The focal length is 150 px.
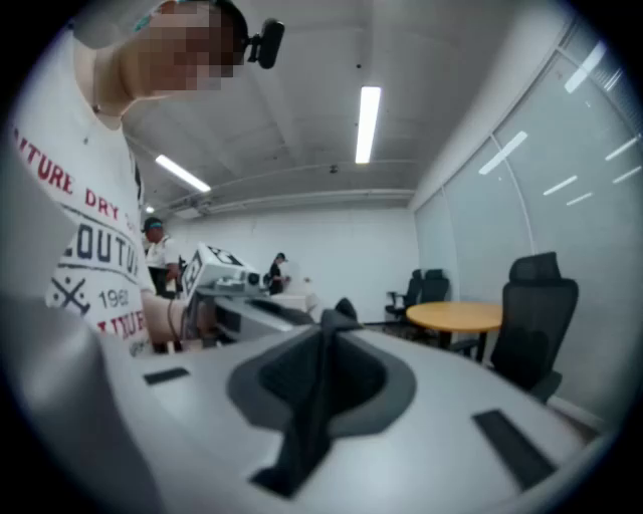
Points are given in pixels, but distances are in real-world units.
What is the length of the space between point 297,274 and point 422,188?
9.609 ft

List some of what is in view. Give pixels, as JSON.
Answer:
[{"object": "chair", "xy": [538, 322]}]

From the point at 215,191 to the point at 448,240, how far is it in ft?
17.039

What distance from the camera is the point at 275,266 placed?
3.013 metres

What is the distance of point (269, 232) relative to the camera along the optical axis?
3387 mm

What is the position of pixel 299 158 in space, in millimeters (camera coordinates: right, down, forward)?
(-519, -2020, 2892)

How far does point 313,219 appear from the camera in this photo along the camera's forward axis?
3.285 metres

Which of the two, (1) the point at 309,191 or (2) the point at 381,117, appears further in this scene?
(1) the point at 309,191

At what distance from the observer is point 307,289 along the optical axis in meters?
3.047

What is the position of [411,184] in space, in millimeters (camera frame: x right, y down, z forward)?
(1790, -1422, 2718)

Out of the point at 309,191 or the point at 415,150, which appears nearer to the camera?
the point at 415,150

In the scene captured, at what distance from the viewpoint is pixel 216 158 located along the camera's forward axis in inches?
102.96

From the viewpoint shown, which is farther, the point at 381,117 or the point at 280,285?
the point at 280,285

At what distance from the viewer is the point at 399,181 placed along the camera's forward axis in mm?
2976

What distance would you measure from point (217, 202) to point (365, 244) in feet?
13.185

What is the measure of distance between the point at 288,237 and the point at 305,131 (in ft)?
7.160

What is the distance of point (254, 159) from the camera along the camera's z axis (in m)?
2.934

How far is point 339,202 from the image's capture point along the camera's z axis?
10.744 ft
